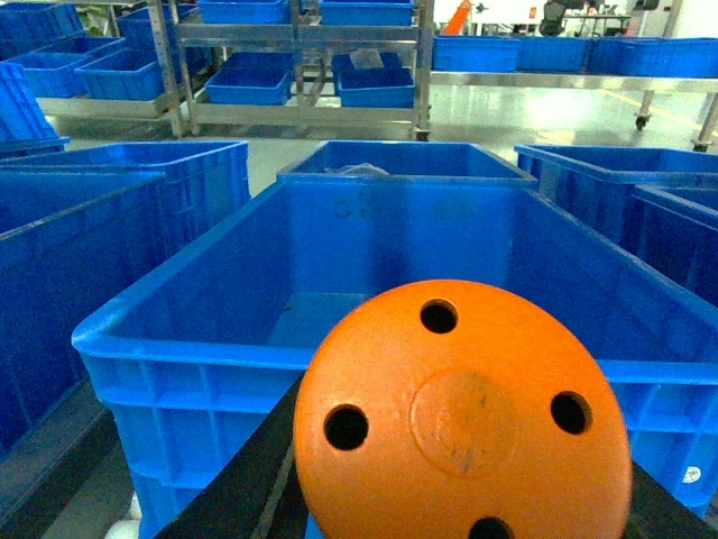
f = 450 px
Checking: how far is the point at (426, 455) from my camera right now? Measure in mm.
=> Close to 62 mm.
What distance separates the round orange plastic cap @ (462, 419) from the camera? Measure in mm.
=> Roughly 60 mm.
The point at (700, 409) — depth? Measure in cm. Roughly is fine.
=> Roughly 19 cm.
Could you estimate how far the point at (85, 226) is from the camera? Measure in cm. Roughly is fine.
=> The camera is 44 cm from the point at (85, 226).
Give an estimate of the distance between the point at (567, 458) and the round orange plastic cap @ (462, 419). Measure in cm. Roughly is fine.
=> About 2 cm apart.
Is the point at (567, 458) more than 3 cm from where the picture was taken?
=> Yes.
